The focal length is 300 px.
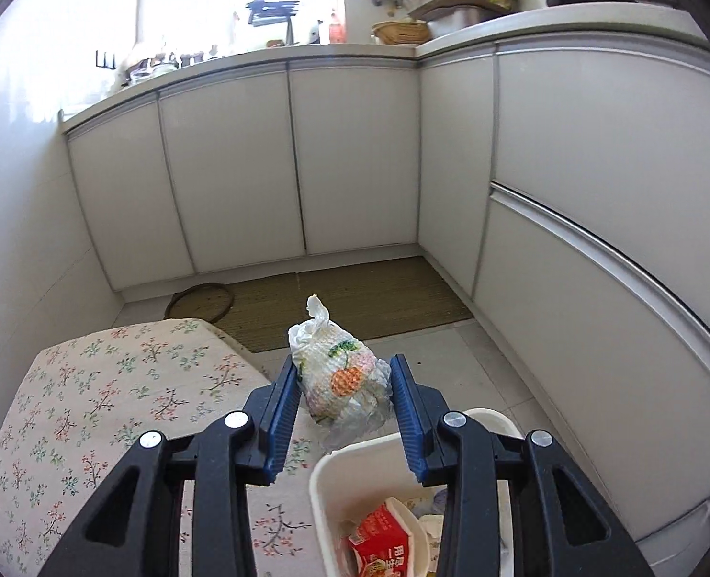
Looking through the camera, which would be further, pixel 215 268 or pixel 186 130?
pixel 215 268

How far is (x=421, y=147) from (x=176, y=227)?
2.746 ft

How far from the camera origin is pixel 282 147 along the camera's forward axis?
0.785 meters

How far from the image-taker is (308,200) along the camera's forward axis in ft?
2.940

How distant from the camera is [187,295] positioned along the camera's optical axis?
968 mm

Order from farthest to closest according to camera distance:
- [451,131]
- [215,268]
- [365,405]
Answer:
1. [215,268]
2. [451,131]
3. [365,405]

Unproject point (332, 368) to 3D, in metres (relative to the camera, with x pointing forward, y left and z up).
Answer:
(0.102, 0.008, -0.028)

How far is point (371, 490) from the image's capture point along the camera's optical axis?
12.00 inches

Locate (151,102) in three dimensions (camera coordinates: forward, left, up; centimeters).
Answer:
(59.0, 60.0, 55.8)

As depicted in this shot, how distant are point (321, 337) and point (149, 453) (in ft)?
0.248

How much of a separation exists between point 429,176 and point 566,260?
559 mm

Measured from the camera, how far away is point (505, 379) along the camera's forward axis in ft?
2.061

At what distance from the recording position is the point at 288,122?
748mm

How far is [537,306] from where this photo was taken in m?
0.494

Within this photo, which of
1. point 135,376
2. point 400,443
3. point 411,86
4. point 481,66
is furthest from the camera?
point 411,86

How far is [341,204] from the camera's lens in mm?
927

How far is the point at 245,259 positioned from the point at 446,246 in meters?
0.655

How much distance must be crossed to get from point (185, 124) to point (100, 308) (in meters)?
0.712

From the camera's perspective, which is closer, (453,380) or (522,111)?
(522,111)

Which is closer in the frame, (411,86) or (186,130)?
(186,130)

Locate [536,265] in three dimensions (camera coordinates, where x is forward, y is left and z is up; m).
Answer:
(0.483, -0.344, 0.044)

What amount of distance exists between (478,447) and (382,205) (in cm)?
95.0

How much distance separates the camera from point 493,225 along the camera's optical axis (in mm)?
601
